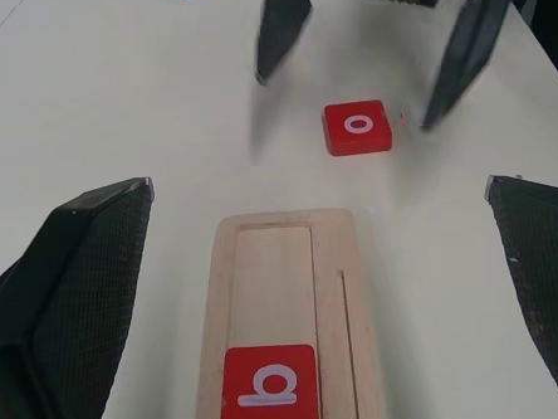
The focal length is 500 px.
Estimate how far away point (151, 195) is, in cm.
10.9
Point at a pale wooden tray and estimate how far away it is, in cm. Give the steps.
Pixel: (287, 271)
Endpoints: (205, 328), (371, 328)
Apparent span = 371 − 205 = 166 px
Real span ≈ 6.0 cm
Depth = focal length × real span ÷ apparent span = 500 × 6.0 ÷ 166 = 18.1 cm
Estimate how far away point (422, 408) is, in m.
0.163
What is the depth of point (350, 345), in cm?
17.5
